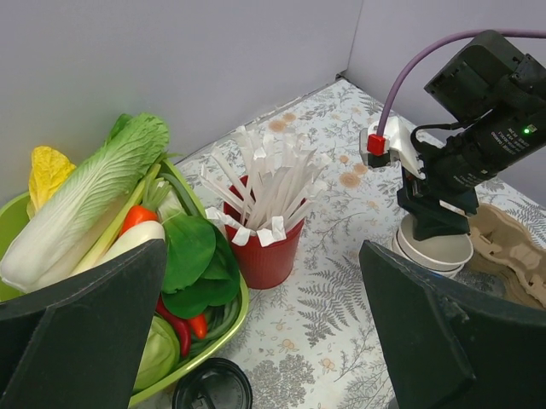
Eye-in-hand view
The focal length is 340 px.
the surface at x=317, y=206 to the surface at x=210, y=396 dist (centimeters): 35.0
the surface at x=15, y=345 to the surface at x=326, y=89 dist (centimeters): 84.3
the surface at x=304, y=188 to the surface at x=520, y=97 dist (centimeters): 21.2
